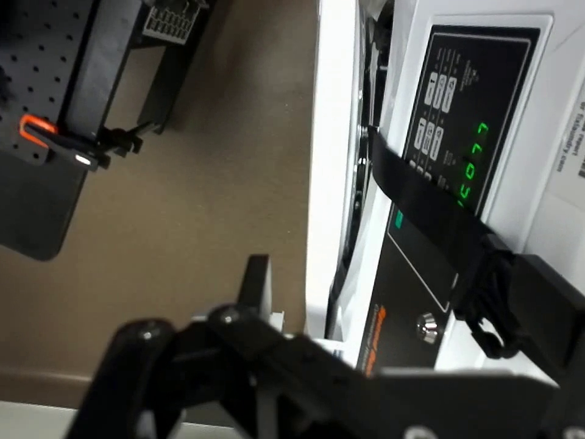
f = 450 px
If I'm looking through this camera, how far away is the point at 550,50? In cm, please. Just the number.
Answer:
21.6
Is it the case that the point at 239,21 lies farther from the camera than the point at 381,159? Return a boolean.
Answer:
True
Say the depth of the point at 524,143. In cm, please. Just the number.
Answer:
22.7
